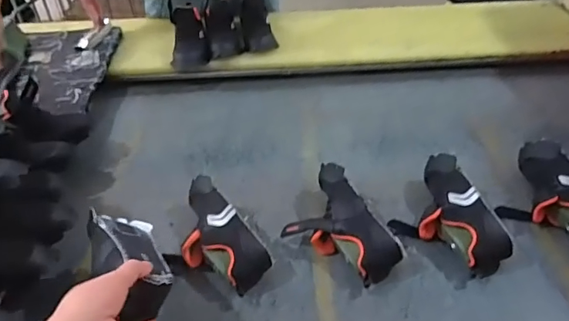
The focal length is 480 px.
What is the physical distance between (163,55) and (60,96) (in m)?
0.262

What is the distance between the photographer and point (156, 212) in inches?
31.59

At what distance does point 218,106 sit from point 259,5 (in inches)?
11.78

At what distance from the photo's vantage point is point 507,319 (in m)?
0.639

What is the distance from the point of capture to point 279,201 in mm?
830

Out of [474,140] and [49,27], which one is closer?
[474,140]

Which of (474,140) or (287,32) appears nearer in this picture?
(474,140)

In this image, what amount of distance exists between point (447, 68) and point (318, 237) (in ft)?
2.018

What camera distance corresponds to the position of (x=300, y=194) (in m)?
0.838

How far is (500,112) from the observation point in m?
0.998

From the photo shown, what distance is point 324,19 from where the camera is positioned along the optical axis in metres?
1.147

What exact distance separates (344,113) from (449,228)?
1.284ft

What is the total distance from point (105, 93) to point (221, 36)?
0.298 meters

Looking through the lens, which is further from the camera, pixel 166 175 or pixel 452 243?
pixel 166 175

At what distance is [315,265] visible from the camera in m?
0.718

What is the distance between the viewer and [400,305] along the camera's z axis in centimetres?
65.9

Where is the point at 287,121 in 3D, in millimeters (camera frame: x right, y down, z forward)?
(7, -82, 1001)

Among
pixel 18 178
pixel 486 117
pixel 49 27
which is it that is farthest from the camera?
pixel 49 27

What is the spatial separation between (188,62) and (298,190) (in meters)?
0.430

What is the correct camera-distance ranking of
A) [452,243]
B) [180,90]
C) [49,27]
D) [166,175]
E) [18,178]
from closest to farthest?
[18,178] → [452,243] → [166,175] → [180,90] → [49,27]

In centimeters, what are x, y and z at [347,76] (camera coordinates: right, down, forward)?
(15.2, -20.4, 115.5)

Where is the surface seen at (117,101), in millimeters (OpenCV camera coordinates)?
(-369, -130, 1054)

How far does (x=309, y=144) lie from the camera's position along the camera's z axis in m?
0.938
